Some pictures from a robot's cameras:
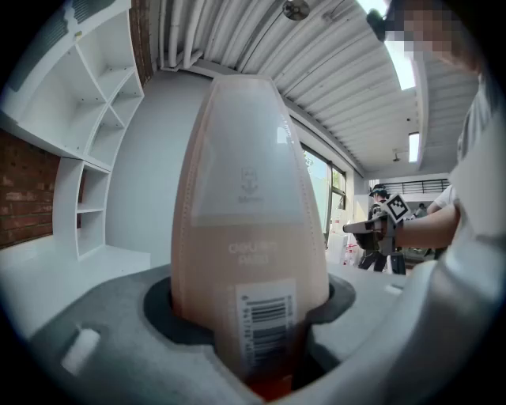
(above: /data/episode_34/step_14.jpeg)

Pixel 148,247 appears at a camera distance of 0.86 m.
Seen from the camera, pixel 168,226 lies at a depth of 0.96 m.
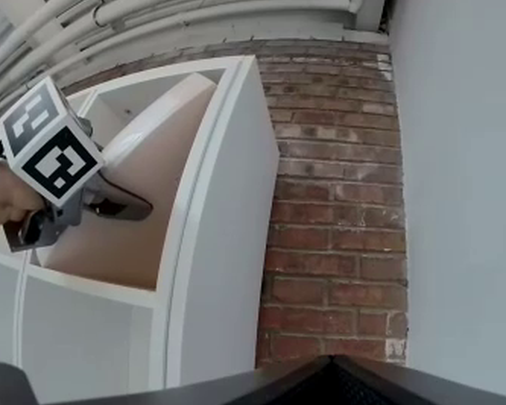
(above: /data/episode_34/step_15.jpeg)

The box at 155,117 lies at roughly 0.31 m from the camera.
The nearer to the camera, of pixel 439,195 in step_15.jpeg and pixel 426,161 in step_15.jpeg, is pixel 439,195 in step_15.jpeg.
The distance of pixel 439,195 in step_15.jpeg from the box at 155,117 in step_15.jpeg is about 0.44 m.
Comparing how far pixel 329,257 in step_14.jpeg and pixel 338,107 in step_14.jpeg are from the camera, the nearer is pixel 338,107 in step_14.jpeg.
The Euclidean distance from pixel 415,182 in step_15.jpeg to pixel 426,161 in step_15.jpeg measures 0.06 m.
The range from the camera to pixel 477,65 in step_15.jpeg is 0.20 m.
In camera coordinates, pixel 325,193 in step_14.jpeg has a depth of 2.58 m.
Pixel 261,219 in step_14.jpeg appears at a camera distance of 0.06 m.
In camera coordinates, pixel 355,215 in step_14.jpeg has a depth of 2.61 m.
